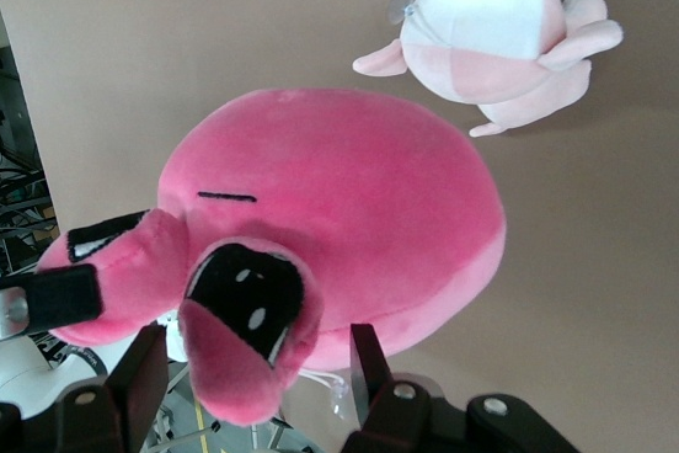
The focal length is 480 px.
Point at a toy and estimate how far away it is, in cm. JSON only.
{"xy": [384, 193], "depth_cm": 18.7}
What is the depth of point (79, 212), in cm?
129.1
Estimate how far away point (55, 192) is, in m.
1.369
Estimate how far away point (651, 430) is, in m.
0.458
